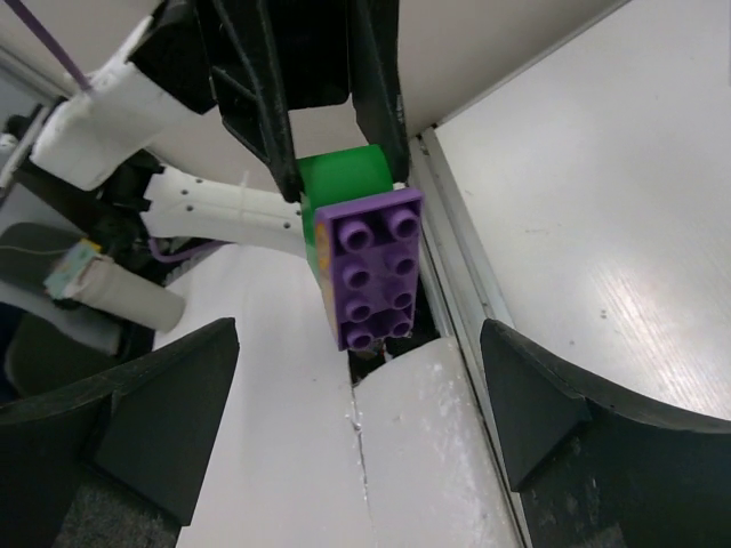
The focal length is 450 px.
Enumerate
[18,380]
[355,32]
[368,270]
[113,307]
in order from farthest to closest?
1. [18,380]
2. [113,307]
3. [355,32]
4. [368,270]

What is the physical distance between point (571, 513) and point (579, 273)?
42.3 cm

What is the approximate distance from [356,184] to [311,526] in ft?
1.589

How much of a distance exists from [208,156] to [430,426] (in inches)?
21.40

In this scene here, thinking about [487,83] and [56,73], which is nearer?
[56,73]

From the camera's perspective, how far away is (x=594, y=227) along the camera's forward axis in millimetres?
476

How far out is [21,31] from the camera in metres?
0.536

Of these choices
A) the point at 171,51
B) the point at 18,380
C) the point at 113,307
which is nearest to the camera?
the point at 171,51

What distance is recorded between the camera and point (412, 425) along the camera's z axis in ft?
1.601

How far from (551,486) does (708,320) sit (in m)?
0.382

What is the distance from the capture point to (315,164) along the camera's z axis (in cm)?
15.5

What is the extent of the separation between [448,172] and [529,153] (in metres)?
0.117

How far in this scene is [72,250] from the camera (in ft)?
7.930

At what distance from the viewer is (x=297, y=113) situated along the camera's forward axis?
70.2 centimetres

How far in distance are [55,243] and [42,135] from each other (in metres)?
2.598

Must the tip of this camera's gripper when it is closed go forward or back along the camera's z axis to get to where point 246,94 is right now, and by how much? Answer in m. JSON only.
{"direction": "forward", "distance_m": 0.031}

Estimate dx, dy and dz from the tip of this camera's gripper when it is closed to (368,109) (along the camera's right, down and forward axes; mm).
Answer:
(3, -84, 30)

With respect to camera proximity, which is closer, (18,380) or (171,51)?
(171,51)

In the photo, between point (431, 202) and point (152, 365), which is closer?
point (152, 365)

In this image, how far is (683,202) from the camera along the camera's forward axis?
17.10 inches

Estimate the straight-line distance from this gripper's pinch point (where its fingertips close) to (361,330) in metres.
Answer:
0.018

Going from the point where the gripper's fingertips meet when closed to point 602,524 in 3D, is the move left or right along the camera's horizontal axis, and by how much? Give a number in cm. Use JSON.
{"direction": "right", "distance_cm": 4.3}

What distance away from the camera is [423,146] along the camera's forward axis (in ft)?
2.322

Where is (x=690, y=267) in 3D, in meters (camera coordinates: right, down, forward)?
(0.288, -0.003, 0.405)

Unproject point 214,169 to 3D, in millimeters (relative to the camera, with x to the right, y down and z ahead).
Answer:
(-270, -169, 747)

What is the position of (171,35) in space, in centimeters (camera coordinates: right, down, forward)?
(-12.2, -14.1, 26.6)

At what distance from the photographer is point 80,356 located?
1775mm
